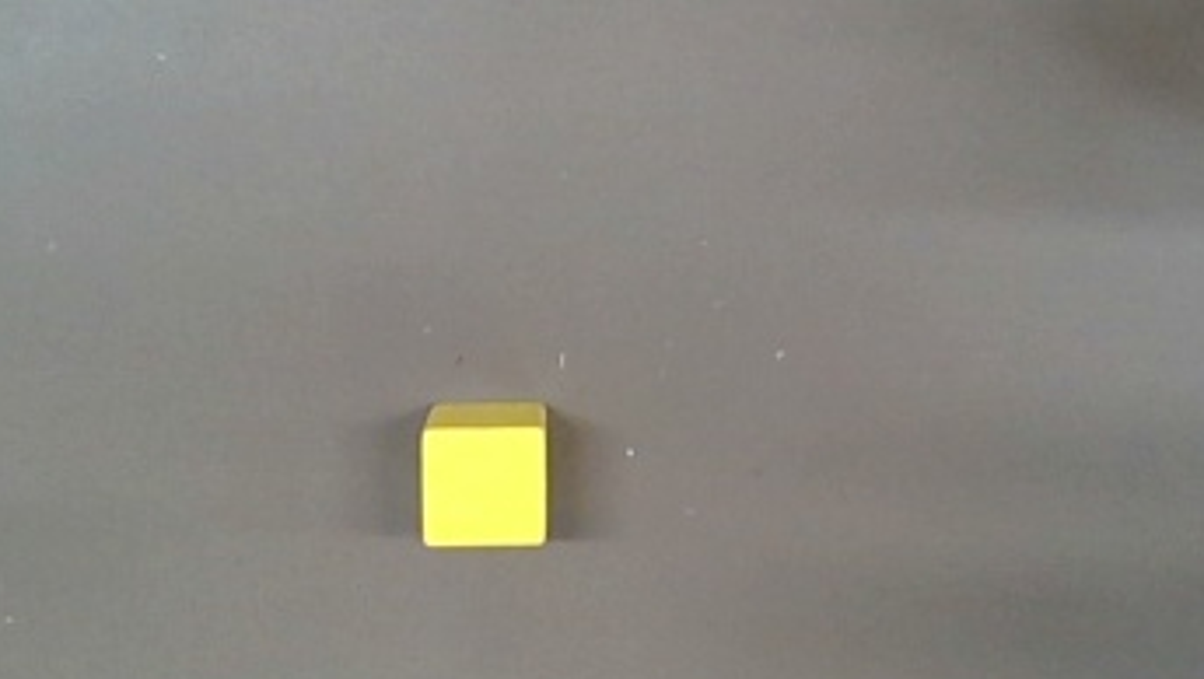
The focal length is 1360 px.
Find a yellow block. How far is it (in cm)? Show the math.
Pixel: (481, 453)
Edge pixels: (421, 476), (544, 476)
Size in the image = 544 - 421 = 123 px
True size ≈ 4.9 cm
Depth = focal length · true size / size in the image = 1360 · 4.9 / 123 = 54.2 cm
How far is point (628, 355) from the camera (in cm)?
58.9
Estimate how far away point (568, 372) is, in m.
0.590
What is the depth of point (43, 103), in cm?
57.8
